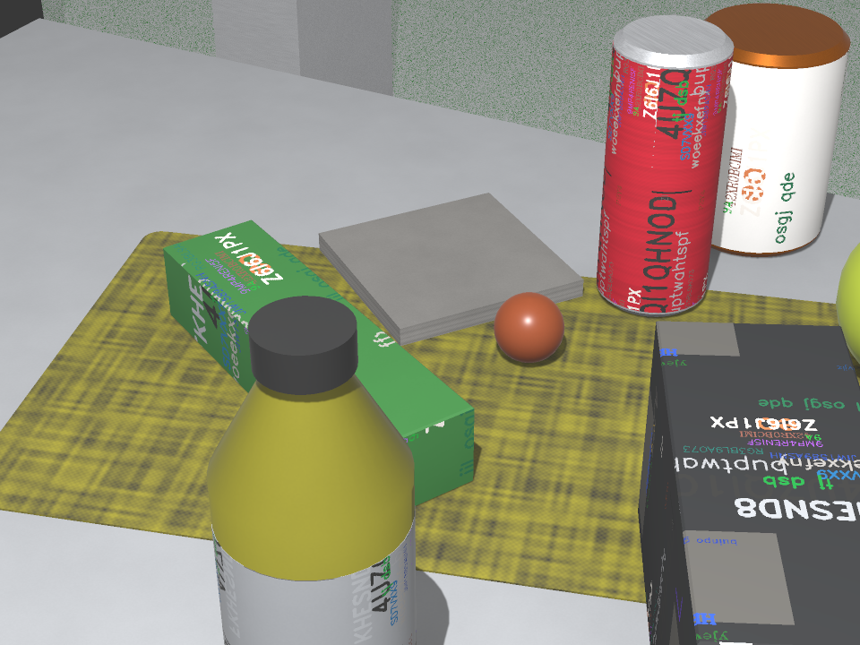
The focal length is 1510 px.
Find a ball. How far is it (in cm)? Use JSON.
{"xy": [528, 327], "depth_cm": 66.8}
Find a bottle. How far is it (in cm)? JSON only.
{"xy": [312, 493], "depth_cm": 41.8}
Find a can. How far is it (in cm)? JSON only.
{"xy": [778, 126], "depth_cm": 72.3}
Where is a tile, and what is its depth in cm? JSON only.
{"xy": [445, 266], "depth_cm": 74.1}
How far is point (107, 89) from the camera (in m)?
0.94
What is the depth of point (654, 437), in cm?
54.5
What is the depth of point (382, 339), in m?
0.64
